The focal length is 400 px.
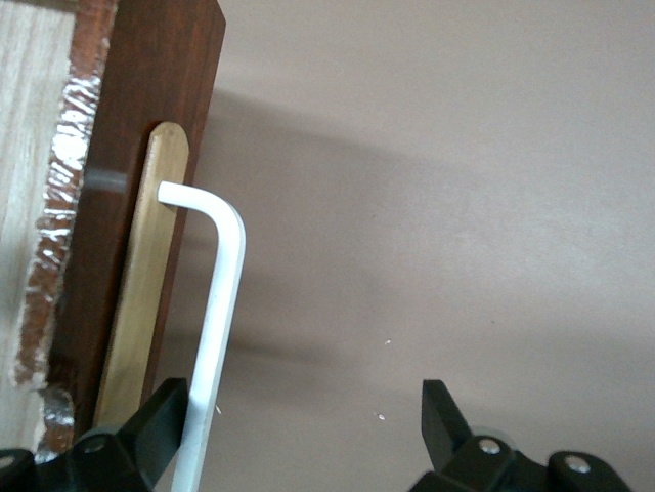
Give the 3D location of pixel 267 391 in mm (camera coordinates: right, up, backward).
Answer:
(-46, -103, -290)

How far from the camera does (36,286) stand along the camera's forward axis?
4.23 inches

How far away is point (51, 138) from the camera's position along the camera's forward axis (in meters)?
0.168

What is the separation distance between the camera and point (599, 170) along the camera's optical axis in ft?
0.928

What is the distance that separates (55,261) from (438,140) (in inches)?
9.81

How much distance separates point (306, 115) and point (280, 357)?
17.7cm

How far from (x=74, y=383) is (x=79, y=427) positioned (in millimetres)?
16

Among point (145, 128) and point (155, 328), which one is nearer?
point (145, 128)

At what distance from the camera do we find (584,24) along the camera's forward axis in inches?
11.14

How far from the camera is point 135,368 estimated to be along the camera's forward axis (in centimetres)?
14.8

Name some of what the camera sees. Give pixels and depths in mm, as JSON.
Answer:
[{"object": "handle", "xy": [216, 308], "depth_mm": 134}]

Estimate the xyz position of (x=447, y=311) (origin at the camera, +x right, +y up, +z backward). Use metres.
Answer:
(0.084, -0.044, -0.286)

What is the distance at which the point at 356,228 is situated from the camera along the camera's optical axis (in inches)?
11.33

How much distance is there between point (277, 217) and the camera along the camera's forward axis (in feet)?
0.950

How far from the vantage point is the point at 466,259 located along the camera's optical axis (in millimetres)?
285

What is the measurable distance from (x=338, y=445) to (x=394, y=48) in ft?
0.956

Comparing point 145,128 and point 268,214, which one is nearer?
point 145,128
